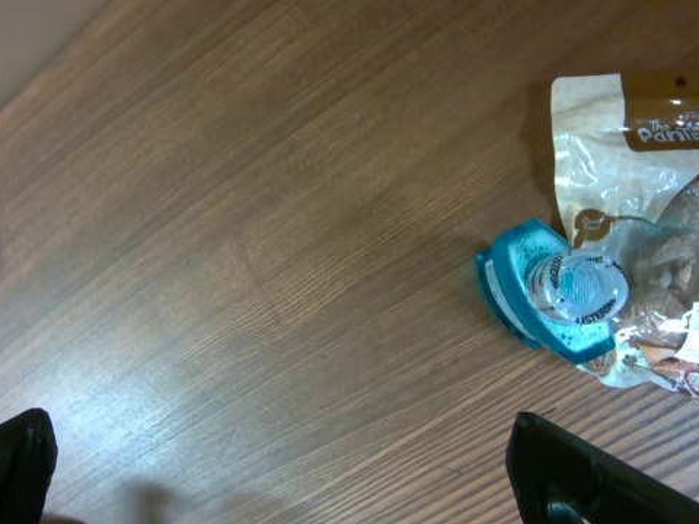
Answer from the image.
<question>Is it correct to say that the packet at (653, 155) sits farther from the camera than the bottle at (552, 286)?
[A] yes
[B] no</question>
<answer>A</answer>
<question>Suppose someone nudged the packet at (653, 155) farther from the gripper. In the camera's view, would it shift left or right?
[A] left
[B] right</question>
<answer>B</answer>
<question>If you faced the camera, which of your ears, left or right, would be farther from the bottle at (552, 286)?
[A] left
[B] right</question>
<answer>B</answer>
